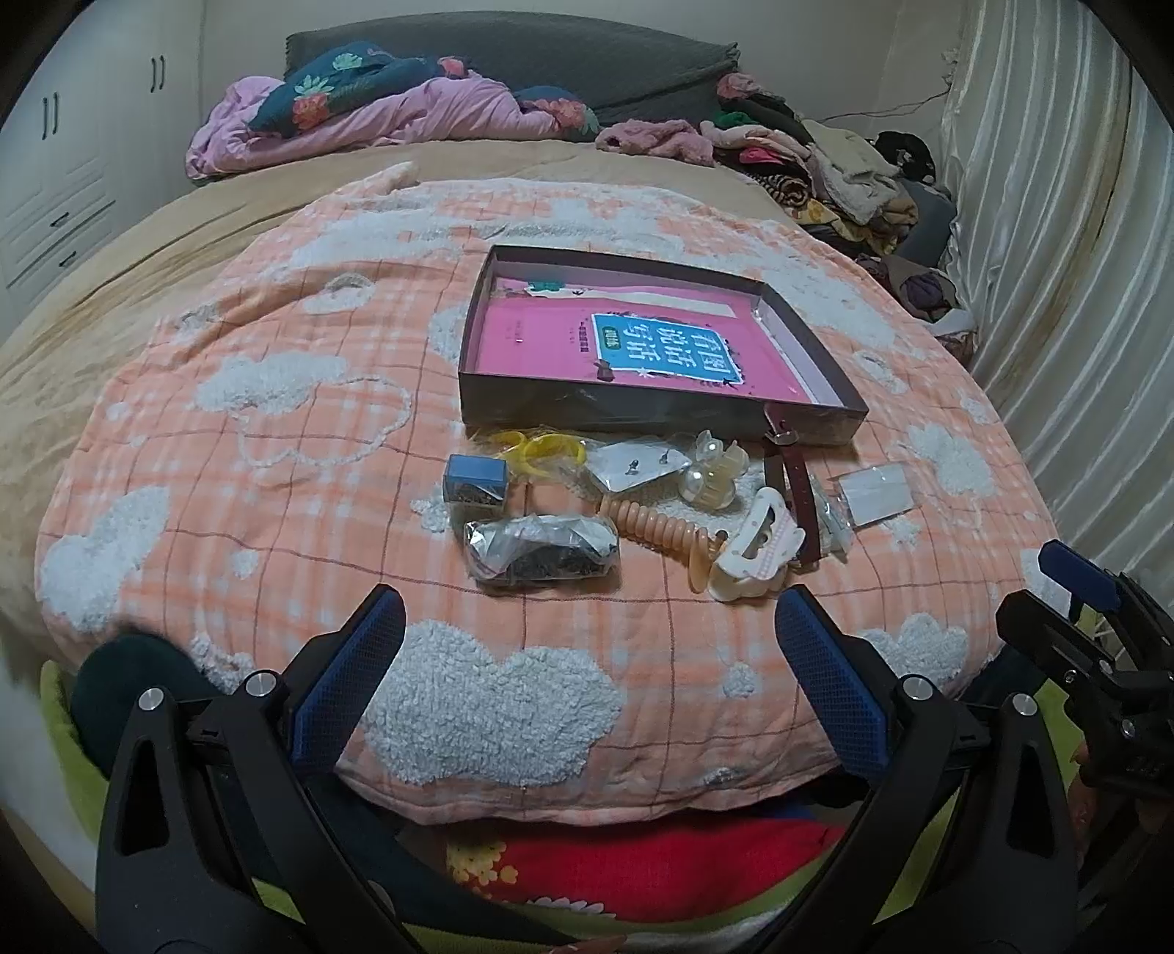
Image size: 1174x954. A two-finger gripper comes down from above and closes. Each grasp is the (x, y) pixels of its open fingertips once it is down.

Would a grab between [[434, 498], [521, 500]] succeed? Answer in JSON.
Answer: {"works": true}

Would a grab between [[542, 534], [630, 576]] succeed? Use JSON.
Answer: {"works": false, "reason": "finger_hits_object"}

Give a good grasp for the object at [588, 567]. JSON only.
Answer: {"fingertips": [[555, 508], [559, 605]]}

